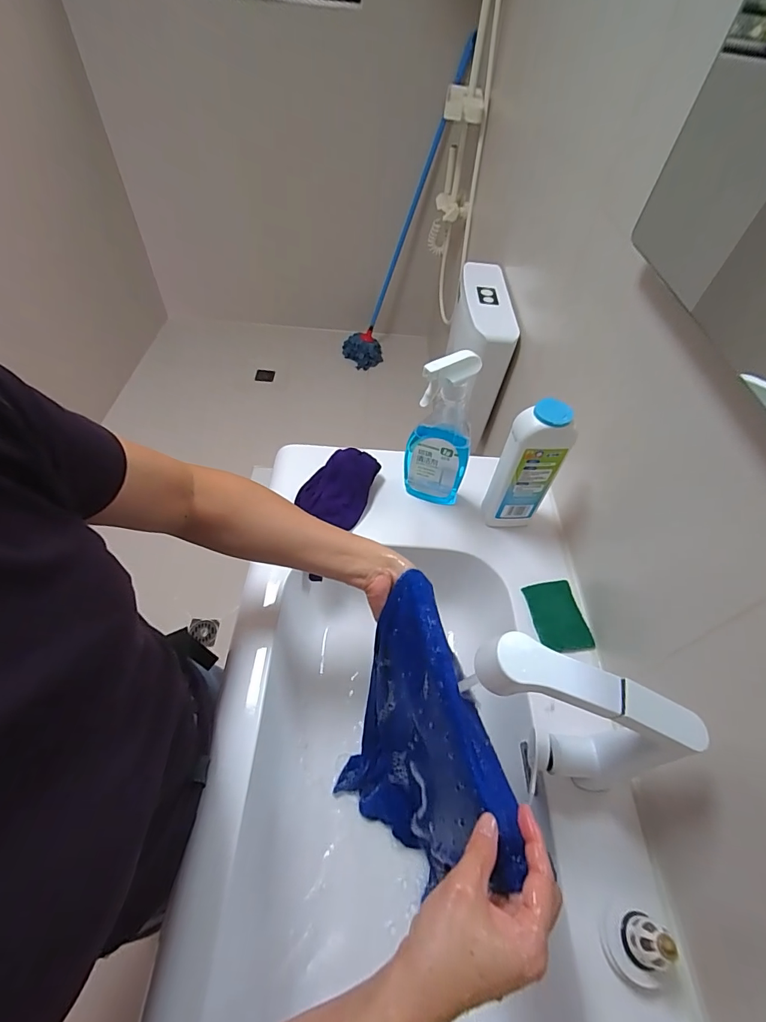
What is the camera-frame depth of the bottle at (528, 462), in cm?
62.5
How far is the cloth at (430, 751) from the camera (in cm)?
50.1
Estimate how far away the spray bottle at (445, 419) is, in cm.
63.1
